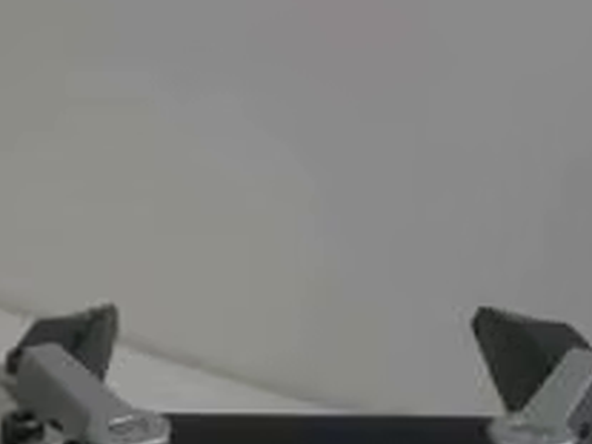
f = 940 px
Say whether the spot at <441, 227> is located less than 22 centimetres from the camera that shot this. no
Find the depth of the spot at <92, 250>. Report lengths in cm. It's roughly 58.5 centimetres from the lens.
Say the depth of the spot at <284, 327>. Report lengths in cm. Close to 56.2 centimetres.
Range to the spot at <281, 264> (cm)? The depth is 55.5 centimetres.
What depth does the camera see the spot at <450, 52> at (cm)? The spot at <450, 52> sits about 50.5 centimetres away.
How far is it from the spot at <281, 264> over to the spot at <450, 52> (cm)? 15.6 centimetres
Not the pixel distance, the real one: how far is the spot at <284, 327> from the spot at <441, 227> (cm)? approx 11.1 centimetres
i need the depth for the spot at <135, 47>
Report lengths in cm. Its depth is about 55.1 centimetres.
